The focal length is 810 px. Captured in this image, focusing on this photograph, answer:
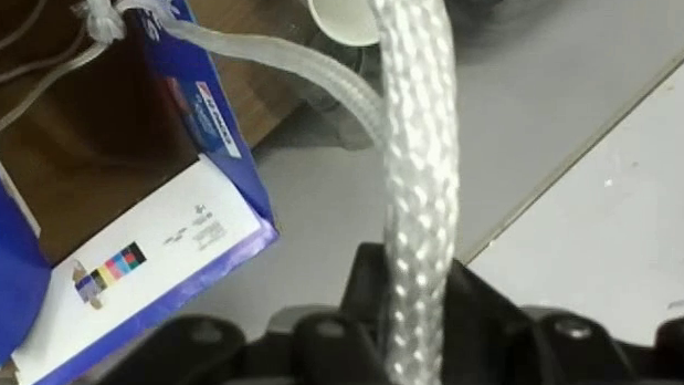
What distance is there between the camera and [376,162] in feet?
2.127

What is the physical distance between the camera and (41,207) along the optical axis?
1.977ft

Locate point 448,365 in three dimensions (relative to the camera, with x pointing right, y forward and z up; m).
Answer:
(0.019, 0.150, -0.031)

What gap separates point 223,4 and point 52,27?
0.132m

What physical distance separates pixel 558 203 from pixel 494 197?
47 millimetres

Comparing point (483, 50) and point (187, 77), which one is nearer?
point (187, 77)

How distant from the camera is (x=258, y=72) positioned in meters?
0.652

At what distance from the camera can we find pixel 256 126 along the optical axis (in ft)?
2.194

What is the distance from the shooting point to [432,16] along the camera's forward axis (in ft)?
0.483

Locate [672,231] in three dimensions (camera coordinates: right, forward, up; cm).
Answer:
(17.6, 45.9, -2.1)

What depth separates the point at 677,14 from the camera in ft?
1.901

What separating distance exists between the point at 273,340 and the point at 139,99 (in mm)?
517

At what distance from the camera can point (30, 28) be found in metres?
0.554

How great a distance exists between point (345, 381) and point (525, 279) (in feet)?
1.280

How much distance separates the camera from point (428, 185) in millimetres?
147

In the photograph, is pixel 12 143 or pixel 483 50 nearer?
pixel 12 143

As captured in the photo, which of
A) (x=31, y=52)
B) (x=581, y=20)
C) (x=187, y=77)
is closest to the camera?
(x=187, y=77)

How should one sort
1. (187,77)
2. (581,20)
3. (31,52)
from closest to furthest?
(187,77) → (31,52) → (581,20)

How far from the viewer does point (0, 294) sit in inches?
15.60

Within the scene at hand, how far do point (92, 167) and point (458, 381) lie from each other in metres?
0.516

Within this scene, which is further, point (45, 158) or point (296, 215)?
point (296, 215)

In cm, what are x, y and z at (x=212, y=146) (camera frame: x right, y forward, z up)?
(-7.3, 45.0, 2.6)

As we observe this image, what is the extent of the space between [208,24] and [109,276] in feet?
0.835
